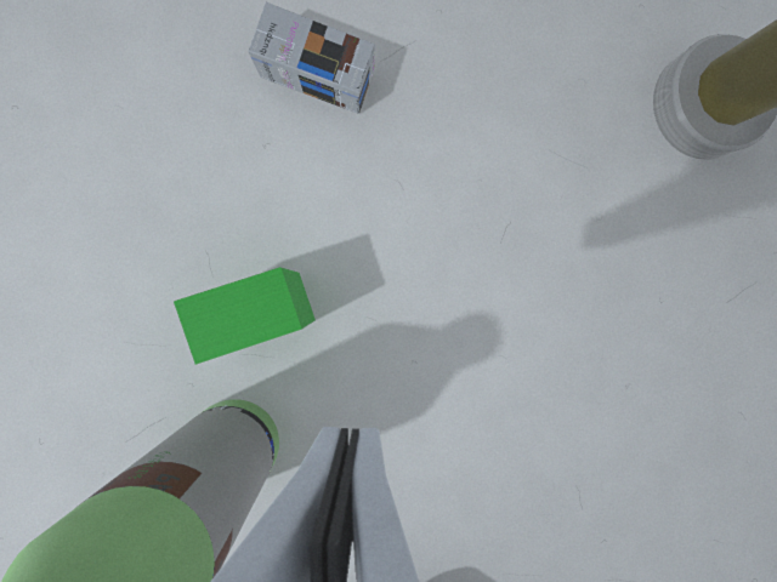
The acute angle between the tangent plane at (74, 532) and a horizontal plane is 63°.
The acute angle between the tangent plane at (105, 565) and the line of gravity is 27°.
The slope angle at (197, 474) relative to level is 90°.
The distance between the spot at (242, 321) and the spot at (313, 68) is 17.2 centimeters.
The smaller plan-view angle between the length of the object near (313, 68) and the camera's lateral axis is 19°.
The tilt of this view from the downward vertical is 4°.
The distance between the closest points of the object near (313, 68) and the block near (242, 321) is 12.7 centimeters.
